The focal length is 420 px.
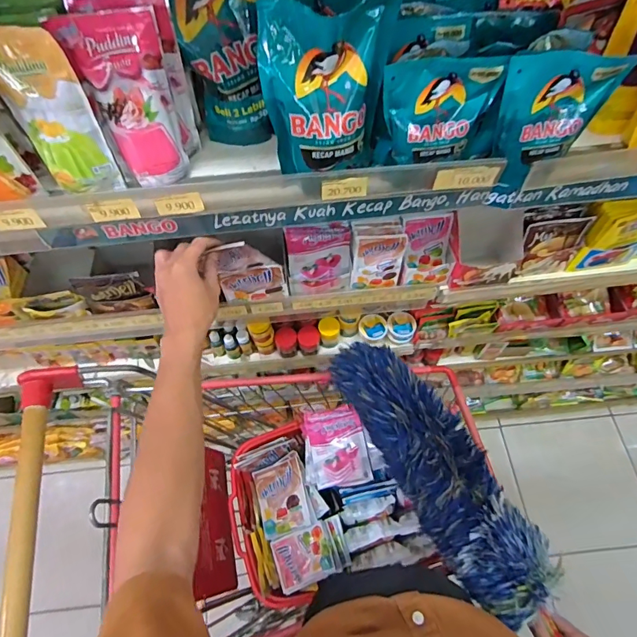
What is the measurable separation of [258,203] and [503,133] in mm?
274

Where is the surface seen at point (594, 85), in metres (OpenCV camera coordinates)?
(0.260, -0.219, 0.397)

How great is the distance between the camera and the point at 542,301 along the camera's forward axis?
0.90 metres

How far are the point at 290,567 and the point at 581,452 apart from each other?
1.26m

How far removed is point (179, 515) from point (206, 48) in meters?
0.46

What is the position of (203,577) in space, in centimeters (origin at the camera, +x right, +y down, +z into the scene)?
(-19.0, 42.7, 69.4)

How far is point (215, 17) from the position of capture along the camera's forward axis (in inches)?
16.70

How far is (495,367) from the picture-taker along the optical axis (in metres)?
1.15

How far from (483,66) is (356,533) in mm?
691

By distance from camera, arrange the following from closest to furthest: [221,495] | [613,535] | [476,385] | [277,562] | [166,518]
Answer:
[166,518], [277,562], [221,495], [476,385], [613,535]

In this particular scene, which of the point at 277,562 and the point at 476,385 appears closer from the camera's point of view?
the point at 277,562

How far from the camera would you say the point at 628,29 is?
0.44 metres

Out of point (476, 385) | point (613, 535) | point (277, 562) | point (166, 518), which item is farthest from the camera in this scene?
point (613, 535)

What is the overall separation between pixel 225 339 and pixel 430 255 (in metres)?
0.42

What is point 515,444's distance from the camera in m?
1.54

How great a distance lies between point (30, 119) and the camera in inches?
16.55

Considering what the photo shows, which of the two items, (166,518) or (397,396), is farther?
(397,396)

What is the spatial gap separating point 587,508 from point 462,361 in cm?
88.8

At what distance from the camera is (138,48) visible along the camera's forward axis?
0.40 m

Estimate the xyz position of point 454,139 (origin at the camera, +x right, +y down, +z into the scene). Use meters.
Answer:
(0.141, -0.187, 0.440)

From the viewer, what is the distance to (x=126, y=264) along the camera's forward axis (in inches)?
28.92

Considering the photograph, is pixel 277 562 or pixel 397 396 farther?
pixel 277 562

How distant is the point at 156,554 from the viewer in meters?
0.36
